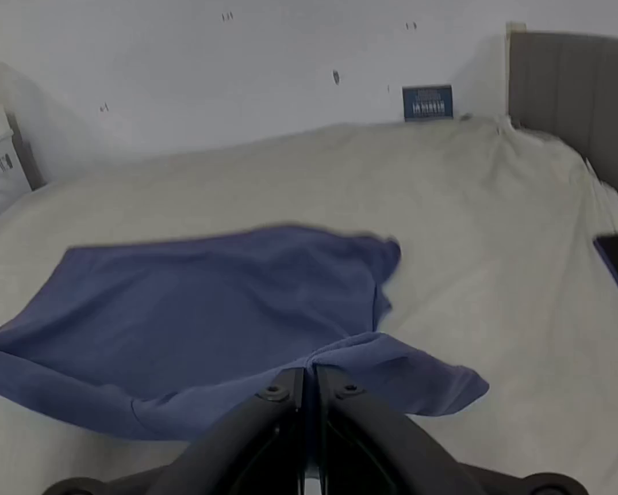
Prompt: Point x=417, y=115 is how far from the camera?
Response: Roughly 104.1 centimetres from the viewpoint.

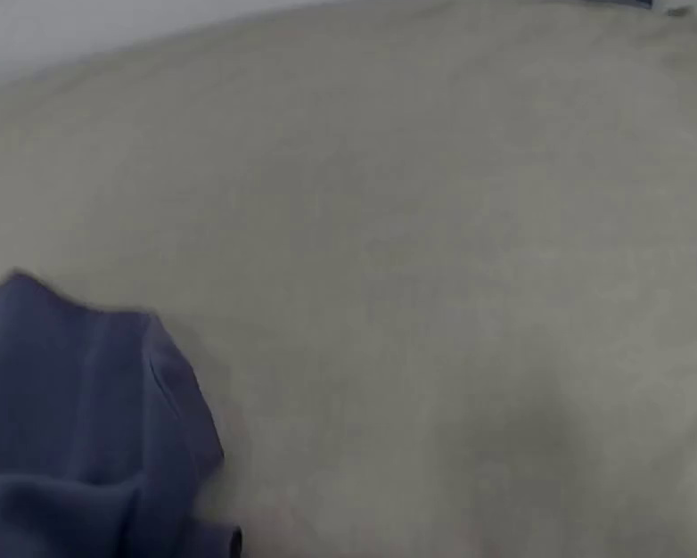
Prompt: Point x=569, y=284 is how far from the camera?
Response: Roughly 20.9 centimetres from the viewpoint.

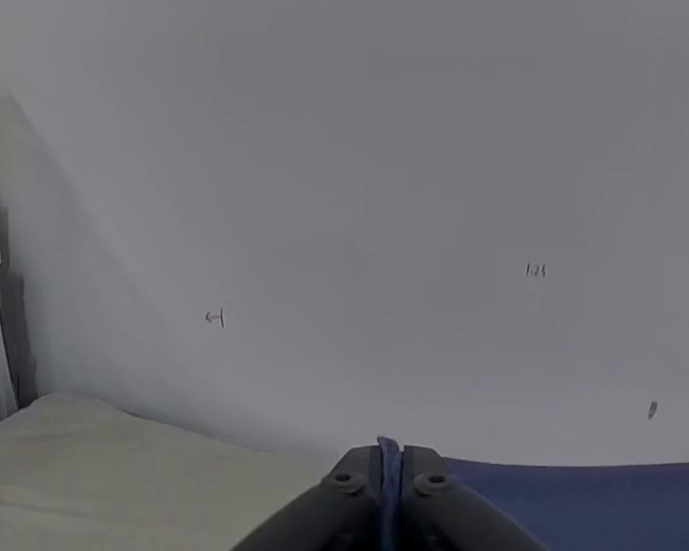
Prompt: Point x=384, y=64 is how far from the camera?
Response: Roughly 79.1 centimetres from the viewpoint.

